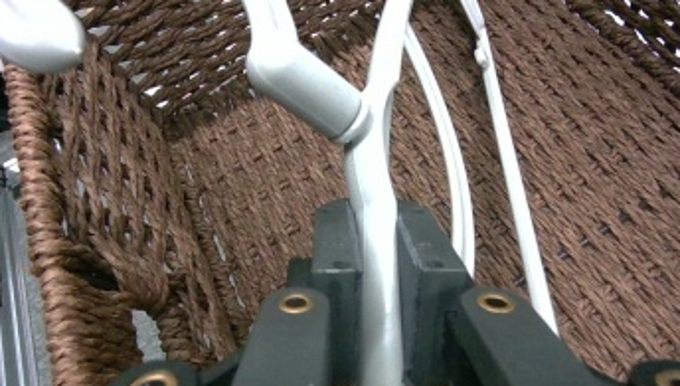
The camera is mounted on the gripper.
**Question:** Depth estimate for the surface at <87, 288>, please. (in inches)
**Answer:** 4.5 in

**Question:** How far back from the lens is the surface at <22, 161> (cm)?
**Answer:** 12.1 cm

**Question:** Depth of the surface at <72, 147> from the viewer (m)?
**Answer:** 0.138 m

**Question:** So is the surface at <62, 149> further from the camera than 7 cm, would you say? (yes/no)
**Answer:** Yes

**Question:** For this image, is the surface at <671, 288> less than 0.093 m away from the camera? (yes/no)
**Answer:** No

